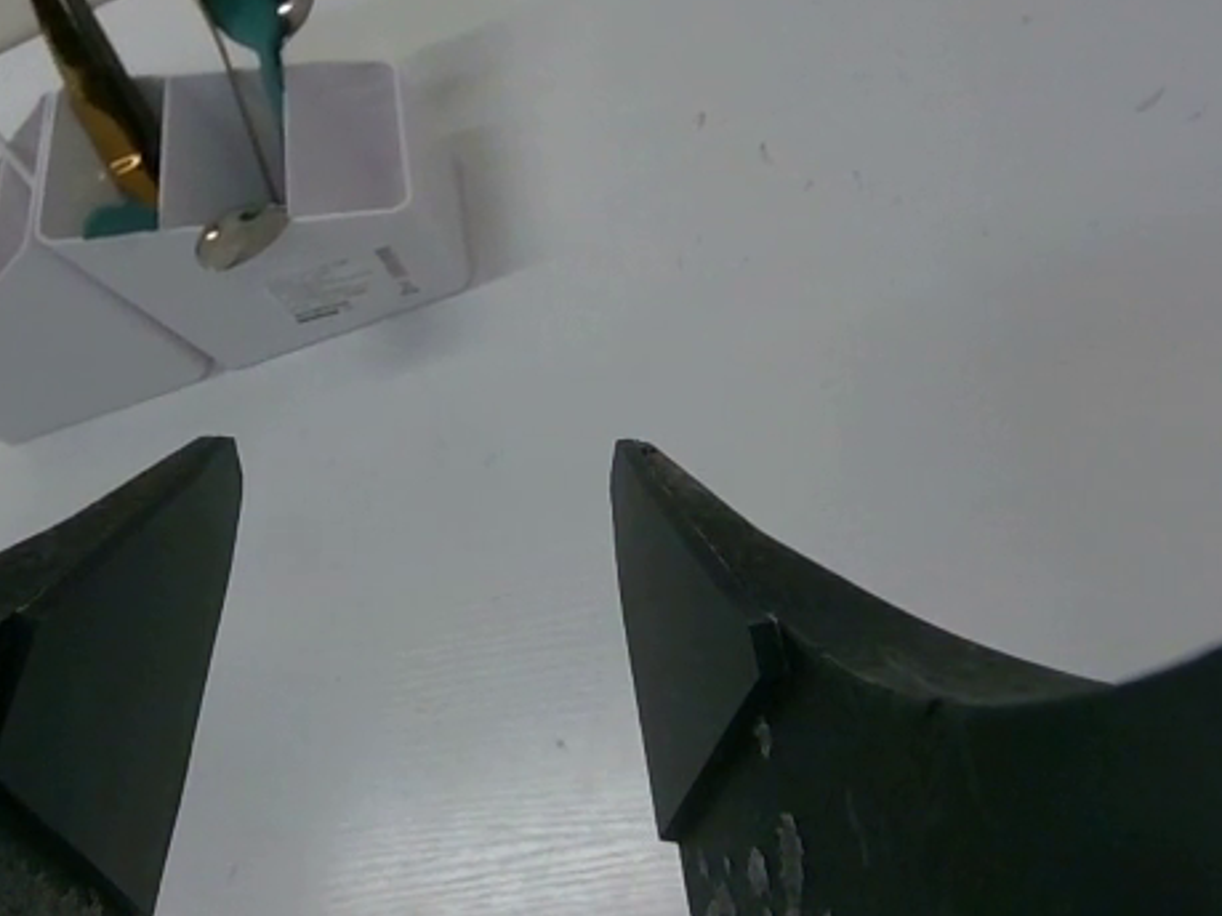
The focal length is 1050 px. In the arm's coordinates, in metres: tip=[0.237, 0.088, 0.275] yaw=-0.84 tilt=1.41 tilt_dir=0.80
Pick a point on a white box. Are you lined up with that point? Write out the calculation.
White box: at (368, 248)
Going straight down, the gripper lands at: (781, 742)
Error right in the picture ~ -0.137 m
Error up in the picture ~ 0.206 m
Picture right, in the arm's axes = (cos(yaw), sin(yaw)) = (cos(-0.84), sin(-0.84)) = (0.667, -0.745)
Picture up, in the arm's axes = (-sin(yaw), cos(yaw)) = (0.745, 0.667)
Move = error right * picture right + error up * picture up = -0.137 * (0.667, -0.745) + 0.206 * (0.745, 0.667) = (0.062, 0.239) m
New position = tip + move = (0.237, 0.088) + (0.062, 0.239) = (0.299, 0.327) m
Length of the move = sqrt(0.062**2 + 0.239**2) = 0.247 m
Lined up (within 0.02 m)? 0.247 >= 0.02, so no
